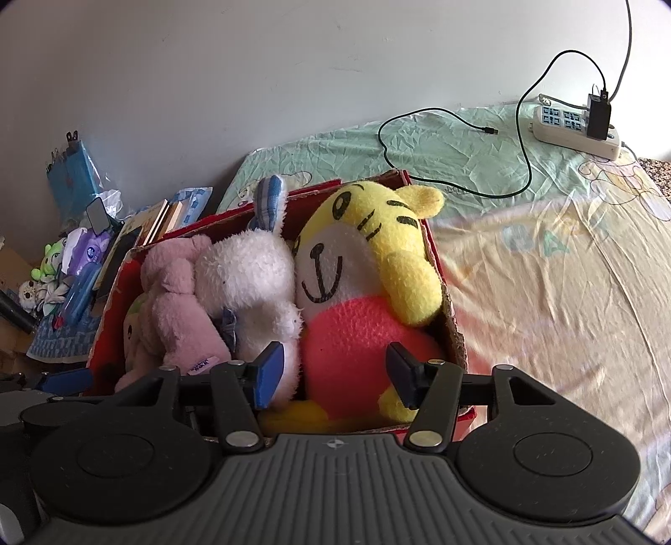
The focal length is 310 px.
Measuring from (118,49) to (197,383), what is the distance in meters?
0.73

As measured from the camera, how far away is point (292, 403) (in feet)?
0.57

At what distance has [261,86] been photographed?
52.1cm

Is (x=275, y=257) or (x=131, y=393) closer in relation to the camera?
(x=131, y=393)

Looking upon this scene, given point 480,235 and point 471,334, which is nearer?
point 471,334

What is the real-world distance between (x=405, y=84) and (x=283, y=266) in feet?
1.62

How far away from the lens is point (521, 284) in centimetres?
27.8

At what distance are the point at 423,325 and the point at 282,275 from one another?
8.8 cm

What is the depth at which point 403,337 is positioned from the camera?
0.16 m

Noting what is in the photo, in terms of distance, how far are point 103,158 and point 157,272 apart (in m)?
0.71

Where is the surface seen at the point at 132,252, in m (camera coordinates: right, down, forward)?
(-0.218, -0.020, 0.281)

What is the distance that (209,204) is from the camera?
28.33 inches

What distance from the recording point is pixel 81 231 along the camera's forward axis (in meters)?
0.59

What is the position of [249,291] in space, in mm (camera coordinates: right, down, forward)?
(-51, 12, 176)

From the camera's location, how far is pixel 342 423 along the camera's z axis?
0.16 metres

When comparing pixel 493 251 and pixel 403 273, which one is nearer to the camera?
pixel 403 273

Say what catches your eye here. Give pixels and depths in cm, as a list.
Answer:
- bed (545, 273): 27.6 cm

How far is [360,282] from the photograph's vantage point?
17.4cm
